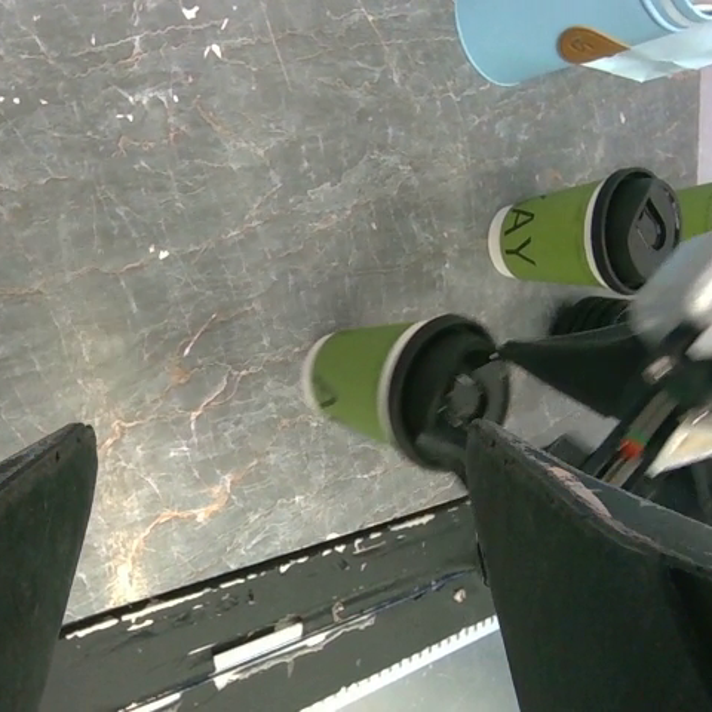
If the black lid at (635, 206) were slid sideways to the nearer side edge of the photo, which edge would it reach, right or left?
Right.
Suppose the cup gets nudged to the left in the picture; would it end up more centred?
Yes.
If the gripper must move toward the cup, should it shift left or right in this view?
Right.
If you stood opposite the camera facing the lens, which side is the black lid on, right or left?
Left.
